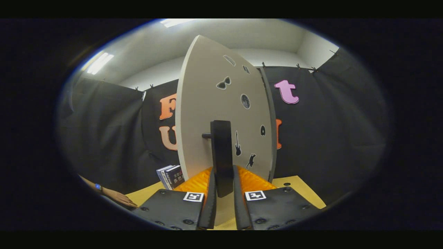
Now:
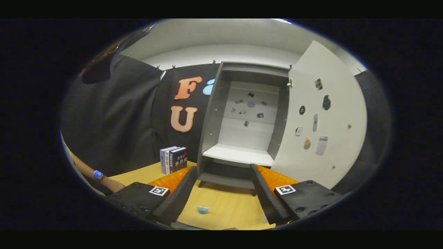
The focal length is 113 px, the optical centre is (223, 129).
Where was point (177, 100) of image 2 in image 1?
[162, 120]
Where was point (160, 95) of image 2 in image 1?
[146, 117]
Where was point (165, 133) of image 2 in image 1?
[161, 153]
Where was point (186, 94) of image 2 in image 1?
[169, 113]
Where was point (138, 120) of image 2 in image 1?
[133, 144]
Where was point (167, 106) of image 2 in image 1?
[155, 127]
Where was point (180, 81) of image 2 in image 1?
[161, 101]
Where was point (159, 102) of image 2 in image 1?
[147, 124]
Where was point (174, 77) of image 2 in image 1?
[155, 97]
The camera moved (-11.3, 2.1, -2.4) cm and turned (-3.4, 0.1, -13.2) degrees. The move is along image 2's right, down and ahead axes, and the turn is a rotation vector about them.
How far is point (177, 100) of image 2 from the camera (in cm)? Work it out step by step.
In image 1: (162, 120)
Lens distortion: too large to triangulate
Estimated depth ≈ 111.5 cm
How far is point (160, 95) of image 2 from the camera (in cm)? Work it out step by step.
In image 1: (146, 117)
Lens distortion: too large to triangulate
Estimated depth ≈ 114.1 cm
